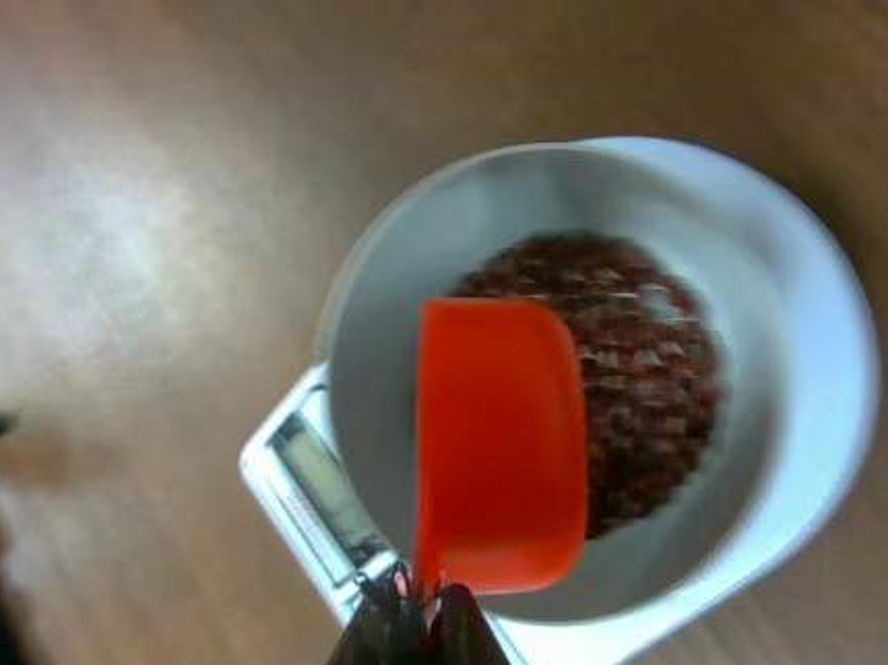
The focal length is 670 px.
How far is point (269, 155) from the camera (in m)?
0.307
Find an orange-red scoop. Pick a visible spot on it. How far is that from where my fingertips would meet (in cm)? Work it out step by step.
Where the fingertips would meet: at (428, 616), depth ≈ 9.5 cm
Orange-red scoop: at (502, 424), depth ≈ 11.1 cm
Ahead = object depth - fingertip depth = 11.1 - 9.5 = 1.6 cm
Right of the fingertips ≈ 1.2 cm
Down from the fingertips ≈ -2.6 cm
Total distance = √(ahead² + right² + down²) = √(1.6² + 1.2² + (-2.6)²) = 3.3 cm
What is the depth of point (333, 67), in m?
0.292
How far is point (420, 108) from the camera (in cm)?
27.5
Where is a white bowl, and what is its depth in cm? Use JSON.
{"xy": [525, 188], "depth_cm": 18.7}
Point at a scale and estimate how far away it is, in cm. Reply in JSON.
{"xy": [562, 653], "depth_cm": 23.1}
